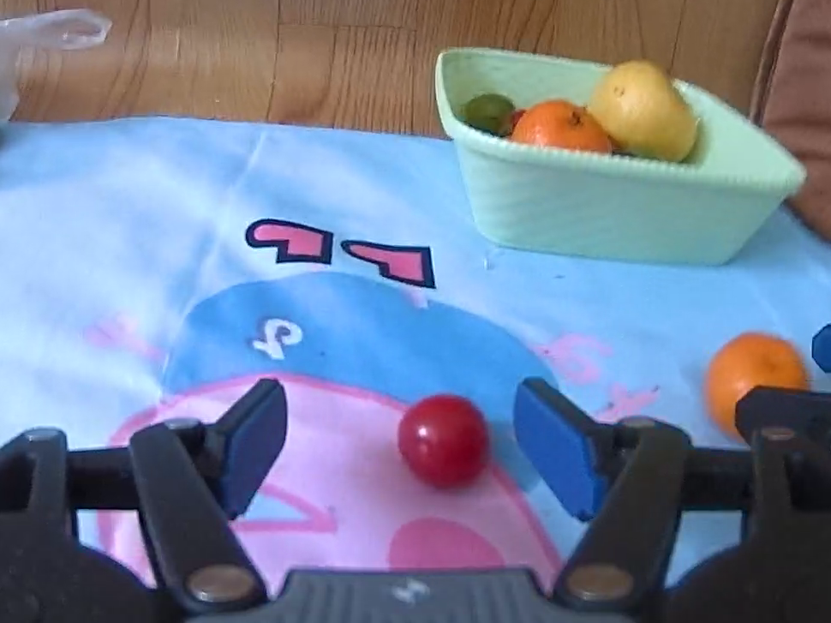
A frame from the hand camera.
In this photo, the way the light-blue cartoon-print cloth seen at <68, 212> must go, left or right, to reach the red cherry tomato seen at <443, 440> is right.
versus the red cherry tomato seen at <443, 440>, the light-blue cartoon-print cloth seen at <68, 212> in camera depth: farther
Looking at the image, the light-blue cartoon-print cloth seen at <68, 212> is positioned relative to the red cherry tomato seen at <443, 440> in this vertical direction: up.
